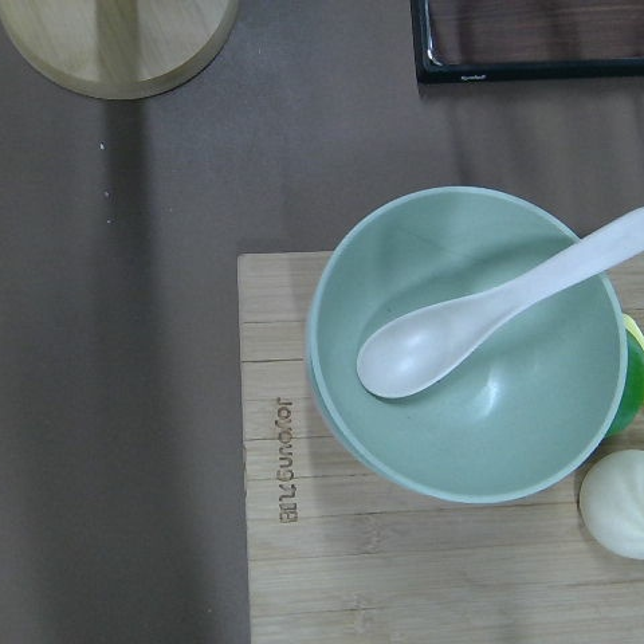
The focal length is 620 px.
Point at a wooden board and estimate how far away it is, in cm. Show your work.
Pixel: (99, 47)
Opposite edges: (18, 49), (219, 49)
Apparent size = 219 - 18 = 201 px
True size ≈ 12.1 cm
Depth = focal length * true size / apparent size = 620 * 12.1 / 201 = 37.3 cm
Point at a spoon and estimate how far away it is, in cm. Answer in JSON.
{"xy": [417, 348], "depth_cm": 29.9}
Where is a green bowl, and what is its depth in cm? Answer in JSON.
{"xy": [493, 435], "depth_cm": 29.3}
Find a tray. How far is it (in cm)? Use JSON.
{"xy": [468, 40], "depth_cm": 39.2}
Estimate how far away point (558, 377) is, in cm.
29.0
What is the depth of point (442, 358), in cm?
29.7
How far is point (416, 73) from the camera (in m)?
0.393
